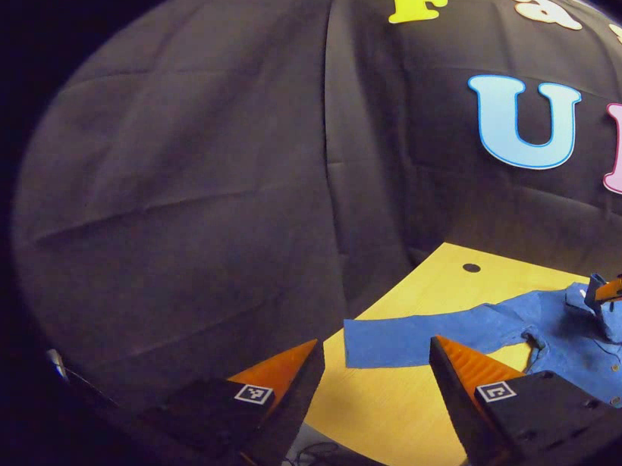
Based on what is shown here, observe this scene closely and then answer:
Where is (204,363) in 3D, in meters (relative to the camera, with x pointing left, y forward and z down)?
(0.340, 0.563, 0.411)

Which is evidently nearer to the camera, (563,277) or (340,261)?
(563,277)

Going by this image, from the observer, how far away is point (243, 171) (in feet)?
1.886

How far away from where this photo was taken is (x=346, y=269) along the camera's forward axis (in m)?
0.799

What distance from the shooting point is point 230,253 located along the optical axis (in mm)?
593

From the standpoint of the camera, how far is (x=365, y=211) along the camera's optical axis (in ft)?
2.499

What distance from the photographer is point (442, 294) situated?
18.33 inches

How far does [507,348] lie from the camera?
0.262 meters

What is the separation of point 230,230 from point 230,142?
243 millimetres

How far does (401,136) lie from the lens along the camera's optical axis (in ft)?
2.111

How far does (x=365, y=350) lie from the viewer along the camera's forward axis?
1.216 feet

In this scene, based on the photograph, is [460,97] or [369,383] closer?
[369,383]

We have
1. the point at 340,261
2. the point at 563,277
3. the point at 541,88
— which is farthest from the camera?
the point at 340,261

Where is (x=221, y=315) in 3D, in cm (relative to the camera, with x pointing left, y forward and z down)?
(25.4, 59.0, 24.2)

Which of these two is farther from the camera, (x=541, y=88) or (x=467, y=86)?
(x=467, y=86)

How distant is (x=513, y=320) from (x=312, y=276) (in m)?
0.557

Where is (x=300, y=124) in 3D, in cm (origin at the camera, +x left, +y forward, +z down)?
(4.8, 62.4, -34.3)

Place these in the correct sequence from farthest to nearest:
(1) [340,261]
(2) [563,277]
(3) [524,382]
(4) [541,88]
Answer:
1. (1) [340,261]
2. (2) [563,277]
3. (4) [541,88]
4. (3) [524,382]

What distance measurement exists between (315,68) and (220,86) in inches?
11.91

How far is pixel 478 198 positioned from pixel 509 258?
0.230m

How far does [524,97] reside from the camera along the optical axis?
32.4 cm

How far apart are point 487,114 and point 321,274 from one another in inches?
28.02

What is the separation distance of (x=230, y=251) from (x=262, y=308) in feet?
0.667
